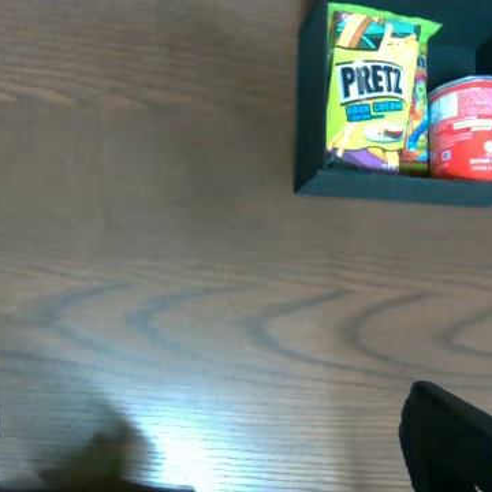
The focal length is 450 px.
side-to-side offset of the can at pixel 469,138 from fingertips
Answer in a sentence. The horizontal offset in the image from the tool tip to the can at pixel 469,138 is 24.9 cm right.
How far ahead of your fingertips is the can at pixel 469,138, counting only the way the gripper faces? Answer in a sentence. The gripper's remaining advance to be level with the can at pixel 469,138 is 33.4 cm.
